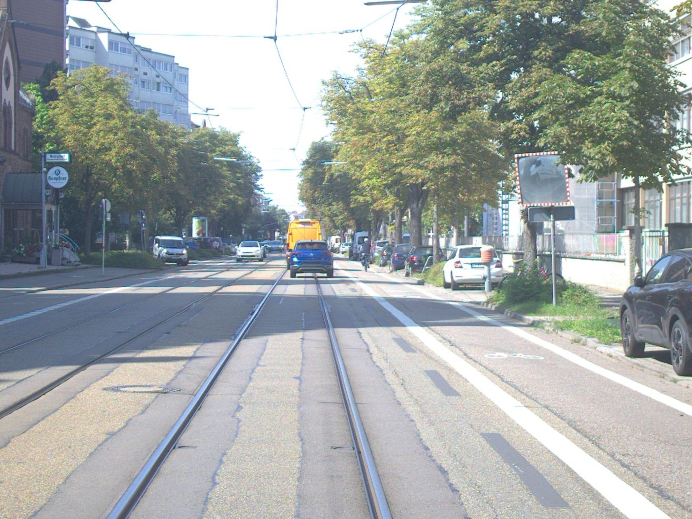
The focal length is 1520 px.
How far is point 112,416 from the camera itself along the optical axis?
1339cm

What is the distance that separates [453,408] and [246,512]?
593 centimetres

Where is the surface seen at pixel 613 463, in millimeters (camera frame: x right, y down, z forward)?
(1941, 1471, 11082)

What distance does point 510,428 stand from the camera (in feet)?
42.1

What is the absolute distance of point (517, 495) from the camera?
9452mm

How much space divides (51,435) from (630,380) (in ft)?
27.8

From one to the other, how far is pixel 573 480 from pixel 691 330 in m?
9.16

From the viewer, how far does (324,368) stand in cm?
1868

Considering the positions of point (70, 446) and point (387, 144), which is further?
point (387, 144)

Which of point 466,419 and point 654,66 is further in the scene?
point 654,66

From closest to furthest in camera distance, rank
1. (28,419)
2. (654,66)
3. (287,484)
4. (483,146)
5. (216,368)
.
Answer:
(287,484), (28,419), (216,368), (654,66), (483,146)

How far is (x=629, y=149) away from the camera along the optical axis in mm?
24638

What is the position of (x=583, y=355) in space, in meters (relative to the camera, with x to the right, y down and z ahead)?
(3.43, 1.37, 22.07)

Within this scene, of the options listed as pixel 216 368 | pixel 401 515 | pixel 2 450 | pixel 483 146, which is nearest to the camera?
pixel 401 515

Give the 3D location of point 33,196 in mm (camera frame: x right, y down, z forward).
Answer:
(-14663, -2936, 71228)

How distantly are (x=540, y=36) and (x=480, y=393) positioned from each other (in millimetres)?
23293

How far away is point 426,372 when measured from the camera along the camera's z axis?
18.2 m

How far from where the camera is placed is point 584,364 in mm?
20432

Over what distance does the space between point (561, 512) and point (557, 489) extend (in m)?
0.72

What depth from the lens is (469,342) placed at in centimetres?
2358

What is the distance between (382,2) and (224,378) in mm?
24096

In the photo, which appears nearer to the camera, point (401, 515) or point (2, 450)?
point (401, 515)

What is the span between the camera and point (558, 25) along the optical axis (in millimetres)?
36316
